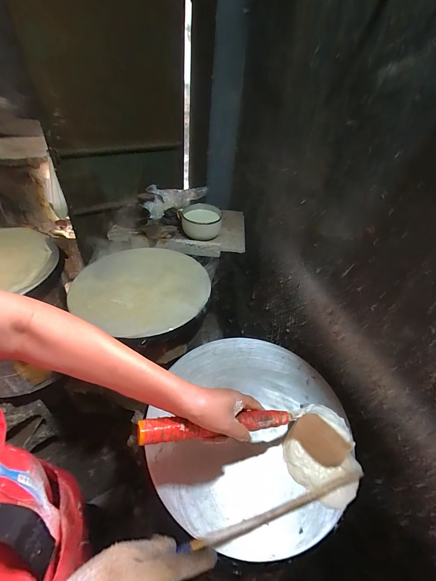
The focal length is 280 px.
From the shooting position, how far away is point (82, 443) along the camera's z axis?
1233mm

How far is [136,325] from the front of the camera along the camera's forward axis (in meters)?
0.67

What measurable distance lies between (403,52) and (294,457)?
2.450 ft

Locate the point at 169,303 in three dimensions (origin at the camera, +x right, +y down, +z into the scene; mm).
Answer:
(-129, 35, 738)

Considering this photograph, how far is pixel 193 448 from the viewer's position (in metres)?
0.50

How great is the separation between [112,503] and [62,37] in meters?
1.89

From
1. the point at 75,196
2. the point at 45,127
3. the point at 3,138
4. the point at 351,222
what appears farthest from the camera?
the point at 3,138

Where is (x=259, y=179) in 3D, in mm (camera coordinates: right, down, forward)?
(168, -454, 1131)

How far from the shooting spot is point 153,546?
0.35 metres

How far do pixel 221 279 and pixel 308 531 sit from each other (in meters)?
0.98

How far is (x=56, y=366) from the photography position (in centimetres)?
34.7

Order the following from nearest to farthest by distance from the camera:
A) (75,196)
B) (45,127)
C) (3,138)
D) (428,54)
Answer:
(428,54) → (45,127) → (75,196) → (3,138)

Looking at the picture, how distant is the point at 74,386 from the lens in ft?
3.51

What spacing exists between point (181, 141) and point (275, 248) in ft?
2.48

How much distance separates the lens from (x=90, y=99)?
1.25 metres

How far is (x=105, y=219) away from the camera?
1.39 metres

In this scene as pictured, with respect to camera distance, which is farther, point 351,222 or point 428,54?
point 351,222

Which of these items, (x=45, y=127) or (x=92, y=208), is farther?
(x=92, y=208)

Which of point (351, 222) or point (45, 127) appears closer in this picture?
point (351, 222)

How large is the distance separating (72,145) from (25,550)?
1326 mm

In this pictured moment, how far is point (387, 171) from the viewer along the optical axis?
0.56 metres

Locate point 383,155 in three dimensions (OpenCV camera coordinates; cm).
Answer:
(34.0, -27.7, 56.8)

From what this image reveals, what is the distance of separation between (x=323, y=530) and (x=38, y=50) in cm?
182.1
